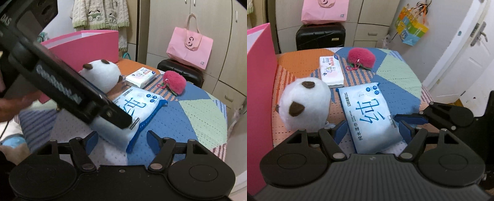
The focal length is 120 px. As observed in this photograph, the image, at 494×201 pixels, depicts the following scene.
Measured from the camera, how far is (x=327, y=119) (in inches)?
6.80

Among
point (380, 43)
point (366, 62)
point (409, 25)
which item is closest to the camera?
point (366, 62)

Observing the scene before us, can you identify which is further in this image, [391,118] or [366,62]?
[366,62]

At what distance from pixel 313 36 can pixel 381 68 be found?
0.589 meters

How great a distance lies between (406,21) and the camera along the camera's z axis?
0.666 meters

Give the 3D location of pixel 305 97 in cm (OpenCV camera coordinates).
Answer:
(-7.6, 0.3, 11.5)

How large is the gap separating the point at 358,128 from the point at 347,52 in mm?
214

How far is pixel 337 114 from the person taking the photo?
0.182m

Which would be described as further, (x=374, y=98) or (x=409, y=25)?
(x=409, y=25)

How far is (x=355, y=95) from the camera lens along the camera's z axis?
19.3 cm

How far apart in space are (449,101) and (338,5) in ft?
5.196

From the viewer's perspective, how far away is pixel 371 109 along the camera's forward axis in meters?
0.183

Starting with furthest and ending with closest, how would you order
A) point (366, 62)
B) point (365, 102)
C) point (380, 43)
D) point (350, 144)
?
point (380, 43)
point (366, 62)
point (365, 102)
point (350, 144)

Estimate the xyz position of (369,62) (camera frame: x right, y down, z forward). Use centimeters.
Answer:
(-0.6, -7.3, 24.8)

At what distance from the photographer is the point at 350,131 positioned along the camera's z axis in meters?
0.159

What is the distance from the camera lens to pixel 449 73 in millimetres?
704

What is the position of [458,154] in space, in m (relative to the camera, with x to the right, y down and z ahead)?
(0.051, 0.035, 0.046)

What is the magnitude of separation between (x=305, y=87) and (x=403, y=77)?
0.777 ft

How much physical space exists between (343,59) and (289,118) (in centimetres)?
20.3

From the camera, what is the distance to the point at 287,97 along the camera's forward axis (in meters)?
0.109

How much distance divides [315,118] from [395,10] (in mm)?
1149

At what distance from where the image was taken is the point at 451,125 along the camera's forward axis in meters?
0.131

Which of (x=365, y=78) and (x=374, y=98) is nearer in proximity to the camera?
(x=374, y=98)
